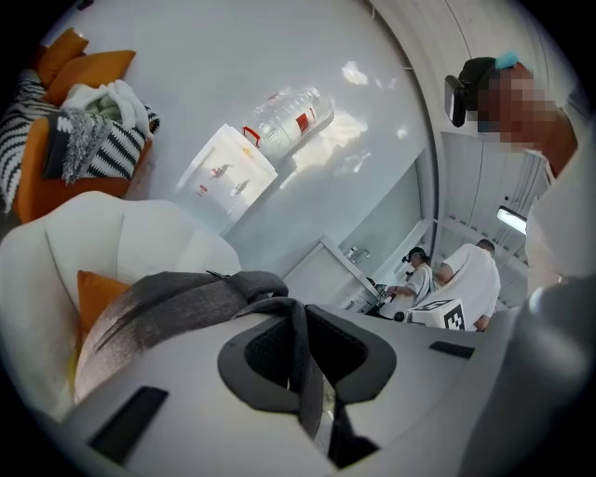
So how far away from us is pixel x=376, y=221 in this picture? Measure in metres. I'd say 1.681 metres.
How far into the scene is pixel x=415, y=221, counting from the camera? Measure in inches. Looks like 89.0 inches.
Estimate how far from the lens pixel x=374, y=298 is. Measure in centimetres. Roughly 128.7 centimetres.
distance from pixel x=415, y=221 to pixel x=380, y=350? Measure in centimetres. Around 315.8 centimetres, point to point.
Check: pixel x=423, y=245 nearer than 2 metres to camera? no
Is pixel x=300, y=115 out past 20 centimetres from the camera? yes
